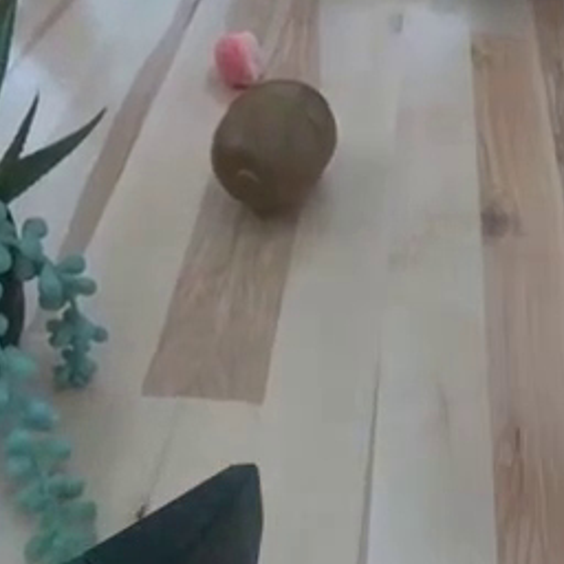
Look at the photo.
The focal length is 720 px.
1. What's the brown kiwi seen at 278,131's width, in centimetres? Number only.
4.9
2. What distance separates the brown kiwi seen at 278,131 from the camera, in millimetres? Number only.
314
